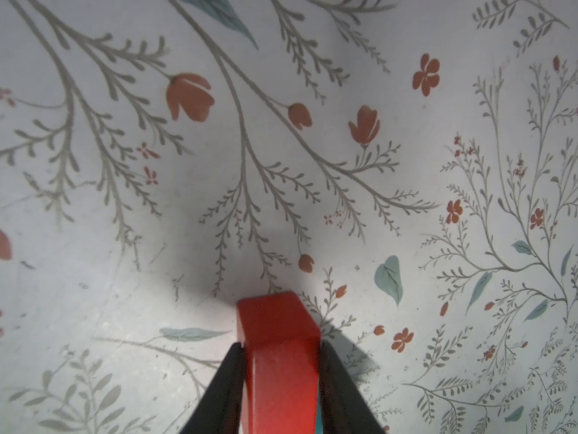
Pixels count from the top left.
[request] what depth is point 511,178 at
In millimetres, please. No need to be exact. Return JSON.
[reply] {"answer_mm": 162}
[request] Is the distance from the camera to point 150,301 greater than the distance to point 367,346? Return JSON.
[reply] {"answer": false}
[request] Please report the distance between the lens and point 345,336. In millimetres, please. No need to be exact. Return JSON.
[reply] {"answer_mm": 139}
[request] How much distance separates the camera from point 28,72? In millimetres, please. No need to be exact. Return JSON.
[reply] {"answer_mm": 66}
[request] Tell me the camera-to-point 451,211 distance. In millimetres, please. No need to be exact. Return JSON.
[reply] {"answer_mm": 147}
